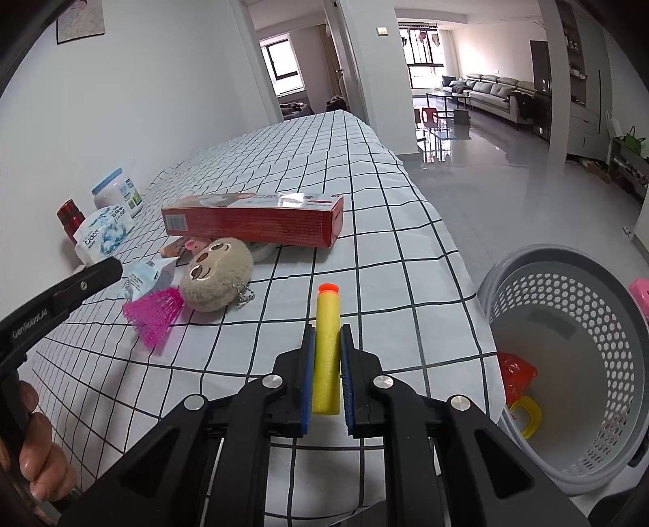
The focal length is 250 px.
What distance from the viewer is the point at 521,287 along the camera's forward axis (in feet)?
0.762

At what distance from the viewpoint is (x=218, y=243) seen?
0.222 metres

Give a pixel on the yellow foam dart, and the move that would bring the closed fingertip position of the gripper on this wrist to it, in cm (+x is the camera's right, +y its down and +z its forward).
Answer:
(327, 348), offset (0.0, -0.3, -1.6)

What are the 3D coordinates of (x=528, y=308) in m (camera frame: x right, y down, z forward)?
(0.275, 0.043, 0.253)

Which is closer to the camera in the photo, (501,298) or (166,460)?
(166,460)

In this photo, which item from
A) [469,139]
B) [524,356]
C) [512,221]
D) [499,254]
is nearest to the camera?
[524,356]

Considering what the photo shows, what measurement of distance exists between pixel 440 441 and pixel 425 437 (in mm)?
16

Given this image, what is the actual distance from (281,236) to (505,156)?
2.921 metres

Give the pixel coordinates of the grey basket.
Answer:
(568,279)

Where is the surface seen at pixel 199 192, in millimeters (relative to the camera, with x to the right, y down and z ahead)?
(-281, -188, 485)

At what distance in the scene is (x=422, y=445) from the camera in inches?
1.96

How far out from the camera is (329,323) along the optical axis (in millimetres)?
123

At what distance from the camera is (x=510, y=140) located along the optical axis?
2.274 meters

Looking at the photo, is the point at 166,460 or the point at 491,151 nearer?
the point at 166,460

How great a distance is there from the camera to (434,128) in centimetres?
285.2

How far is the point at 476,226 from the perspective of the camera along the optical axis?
4.254 ft

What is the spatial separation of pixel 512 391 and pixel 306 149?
0.608m

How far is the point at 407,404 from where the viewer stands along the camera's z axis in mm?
65

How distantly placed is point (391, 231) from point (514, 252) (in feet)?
0.454
